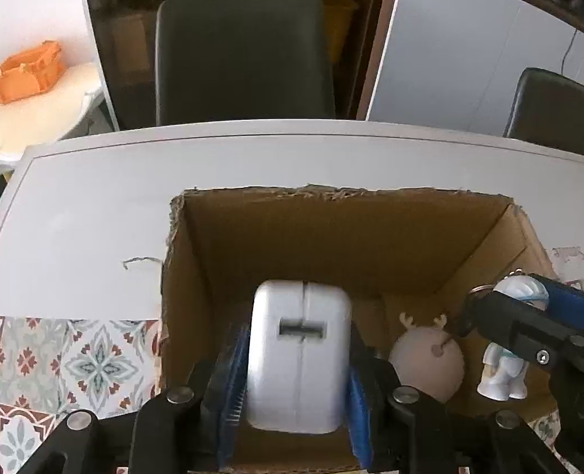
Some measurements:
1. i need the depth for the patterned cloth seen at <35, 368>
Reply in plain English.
Relative to the camera, the patterned cloth seen at <35, 368> sits at a depth of 251 millimeters.
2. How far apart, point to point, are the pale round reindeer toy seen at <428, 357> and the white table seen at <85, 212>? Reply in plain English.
The distance of the pale round reindeer toy seen at <428, 357> from the white table seen at <85, 212> is about 400 millimeters.
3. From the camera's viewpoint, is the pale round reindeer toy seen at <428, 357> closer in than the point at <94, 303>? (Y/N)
Y
